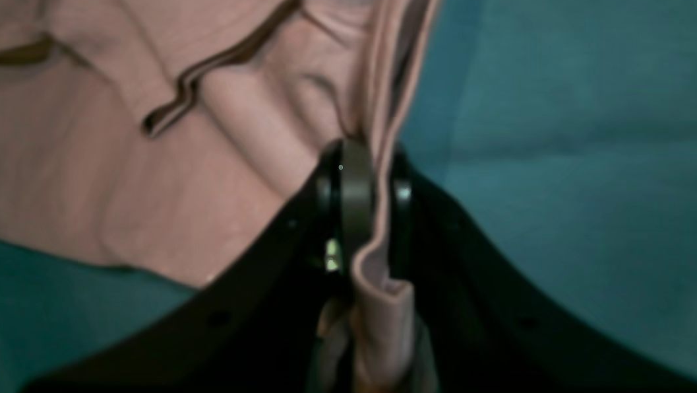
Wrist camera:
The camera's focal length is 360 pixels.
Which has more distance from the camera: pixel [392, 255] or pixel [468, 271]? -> Pixel [392, 255].
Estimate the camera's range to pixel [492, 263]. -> Roughly 68 mm.
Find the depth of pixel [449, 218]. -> Roughly 80 mm.
